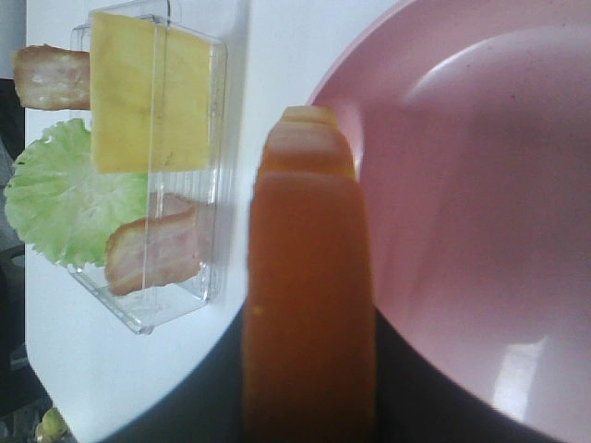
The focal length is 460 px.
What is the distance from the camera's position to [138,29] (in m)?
0.243

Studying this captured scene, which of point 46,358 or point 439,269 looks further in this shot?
point 46,358

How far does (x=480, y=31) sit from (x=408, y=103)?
0.037 meters

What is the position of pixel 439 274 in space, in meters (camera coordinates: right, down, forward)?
(0.057, 0.028, 0.185)

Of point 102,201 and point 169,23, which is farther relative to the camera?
point 102,201

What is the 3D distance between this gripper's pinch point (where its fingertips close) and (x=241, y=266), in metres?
0.174

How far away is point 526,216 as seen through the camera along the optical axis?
16.2 centimetres

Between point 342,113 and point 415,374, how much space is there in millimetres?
138

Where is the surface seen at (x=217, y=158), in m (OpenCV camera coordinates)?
(-0.051, -0.031, 0.301)

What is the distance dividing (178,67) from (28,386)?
87.57 inches

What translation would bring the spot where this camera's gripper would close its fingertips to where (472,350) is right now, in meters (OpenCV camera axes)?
(0.066, 0.023, 0.054)

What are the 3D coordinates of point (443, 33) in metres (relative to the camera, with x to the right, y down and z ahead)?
(0.055, -0.064, 0.172)

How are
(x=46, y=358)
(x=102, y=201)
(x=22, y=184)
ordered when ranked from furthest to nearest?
1. (x=46, y=358)
2. (x=102, y=201)
3. (x=22, y=184)

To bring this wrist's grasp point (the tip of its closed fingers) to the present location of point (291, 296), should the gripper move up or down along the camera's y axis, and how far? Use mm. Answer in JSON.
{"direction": "up", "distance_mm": 17}

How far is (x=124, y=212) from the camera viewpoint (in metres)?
0.377

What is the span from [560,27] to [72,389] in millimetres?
579

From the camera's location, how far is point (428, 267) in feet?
0.616

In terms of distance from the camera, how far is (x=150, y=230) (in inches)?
10.55

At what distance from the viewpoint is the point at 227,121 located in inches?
11.62

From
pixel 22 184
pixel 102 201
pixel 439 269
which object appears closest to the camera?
pixel 439 269

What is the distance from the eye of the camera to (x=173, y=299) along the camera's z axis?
30.5 cm

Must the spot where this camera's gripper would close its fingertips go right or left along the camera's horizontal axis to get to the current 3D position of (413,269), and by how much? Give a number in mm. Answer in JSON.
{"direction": "right", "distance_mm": 49}

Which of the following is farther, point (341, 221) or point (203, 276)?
point (203, 276)

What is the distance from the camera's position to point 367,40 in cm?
18.2

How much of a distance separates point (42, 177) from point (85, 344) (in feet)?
0.768

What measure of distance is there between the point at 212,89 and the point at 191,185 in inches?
2.53

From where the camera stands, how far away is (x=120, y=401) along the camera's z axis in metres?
0.435
